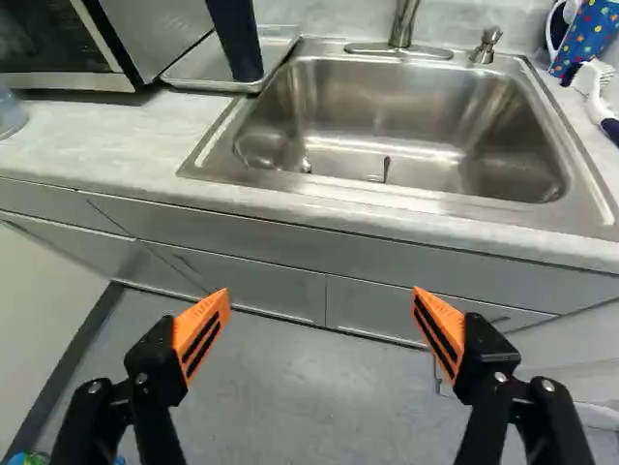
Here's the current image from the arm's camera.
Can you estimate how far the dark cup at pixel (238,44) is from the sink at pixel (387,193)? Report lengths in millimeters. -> 421 mm
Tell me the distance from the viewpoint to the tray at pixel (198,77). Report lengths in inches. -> 19.2 in
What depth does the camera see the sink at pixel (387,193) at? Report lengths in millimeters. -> 321 mm
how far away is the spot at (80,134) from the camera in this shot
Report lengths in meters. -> 0.423 m
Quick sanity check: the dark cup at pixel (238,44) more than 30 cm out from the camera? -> yes
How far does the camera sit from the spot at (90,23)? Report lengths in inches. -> 13.4 in
